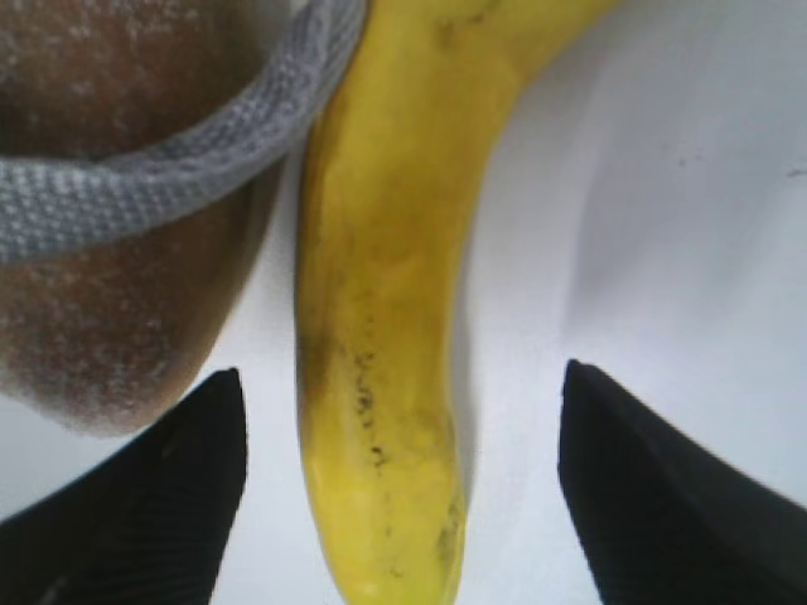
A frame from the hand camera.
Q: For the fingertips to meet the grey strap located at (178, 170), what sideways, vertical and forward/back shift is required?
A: 2.8 centimeters left; 5.4 centimeters up; 2.3 centimeters back
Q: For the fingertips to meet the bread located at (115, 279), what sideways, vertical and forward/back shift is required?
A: 4.5 centimeters left; 3.3 centimeters up; 1.0 centimeters back
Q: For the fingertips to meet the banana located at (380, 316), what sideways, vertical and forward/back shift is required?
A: 0.4 centimeters left; 1.8 centimeters up; 0.4 centimeters forward
